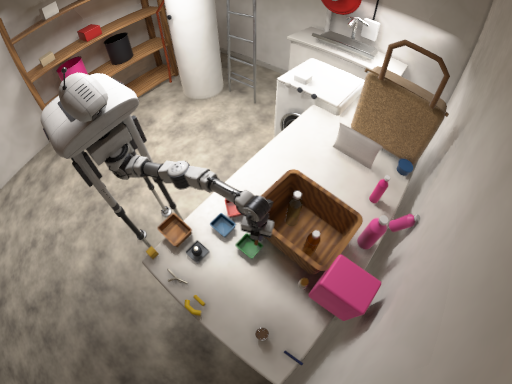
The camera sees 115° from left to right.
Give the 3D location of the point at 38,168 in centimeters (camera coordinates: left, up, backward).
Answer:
(297.7, 32.2, -260.6)

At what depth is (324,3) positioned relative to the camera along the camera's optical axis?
6.930 feet

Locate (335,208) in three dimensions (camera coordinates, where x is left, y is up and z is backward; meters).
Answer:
(-0.387, -0.080, -1.203)

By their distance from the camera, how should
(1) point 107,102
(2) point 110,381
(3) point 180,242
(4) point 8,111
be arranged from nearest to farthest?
(1) point 107,102, (3) point 180,242, (2) point 110,381, (4) point 8,111

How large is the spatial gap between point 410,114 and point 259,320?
1.40m

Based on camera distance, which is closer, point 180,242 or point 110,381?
point 180,242

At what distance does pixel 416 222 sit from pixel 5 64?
4.29 m

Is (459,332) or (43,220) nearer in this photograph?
(459,332)

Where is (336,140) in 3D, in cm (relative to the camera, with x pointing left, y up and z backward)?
(-51.9, 33.2, -157.1)

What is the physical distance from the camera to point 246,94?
3.22 metres

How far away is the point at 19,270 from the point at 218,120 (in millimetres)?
2914

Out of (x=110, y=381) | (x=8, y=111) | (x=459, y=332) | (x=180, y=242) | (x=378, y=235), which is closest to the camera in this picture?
(x=459, y=332)

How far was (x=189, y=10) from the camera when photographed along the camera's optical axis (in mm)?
2129

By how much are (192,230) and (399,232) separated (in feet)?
4.15

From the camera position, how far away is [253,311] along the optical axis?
3.548ft

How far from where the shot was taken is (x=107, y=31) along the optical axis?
2325 mm

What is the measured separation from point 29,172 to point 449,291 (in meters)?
4.22

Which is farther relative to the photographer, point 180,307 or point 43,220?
point 43,220

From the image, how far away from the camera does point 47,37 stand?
2035 mm

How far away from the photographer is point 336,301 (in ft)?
2.98

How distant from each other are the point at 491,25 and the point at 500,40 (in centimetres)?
62.2

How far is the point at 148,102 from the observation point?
10.515 feet

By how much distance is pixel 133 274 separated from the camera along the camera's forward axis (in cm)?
190.7
